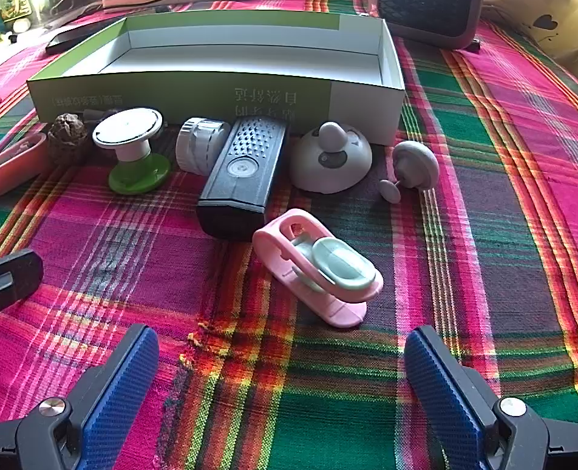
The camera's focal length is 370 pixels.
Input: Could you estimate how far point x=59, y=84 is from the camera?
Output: ~7.5in
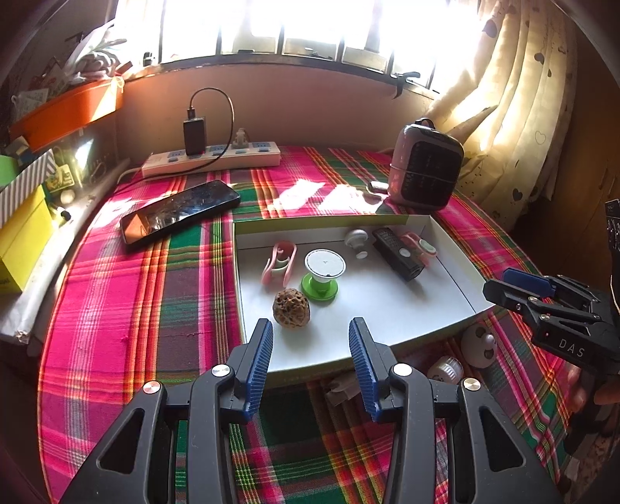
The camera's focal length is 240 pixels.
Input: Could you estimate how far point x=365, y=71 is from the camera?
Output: ~16.6in
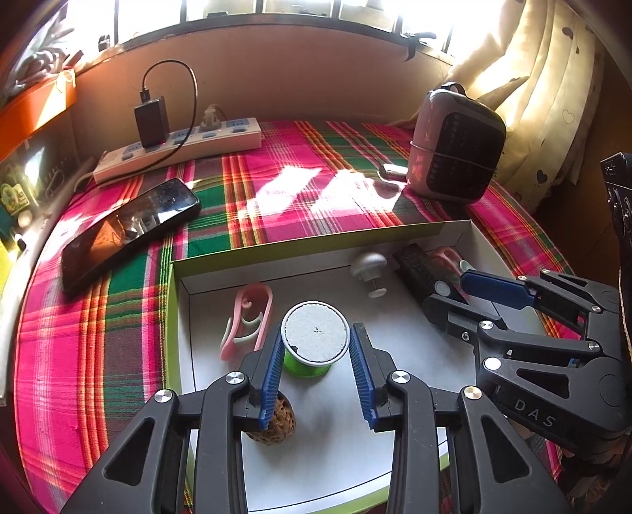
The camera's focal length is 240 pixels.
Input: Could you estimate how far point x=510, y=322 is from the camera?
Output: ~6.0in
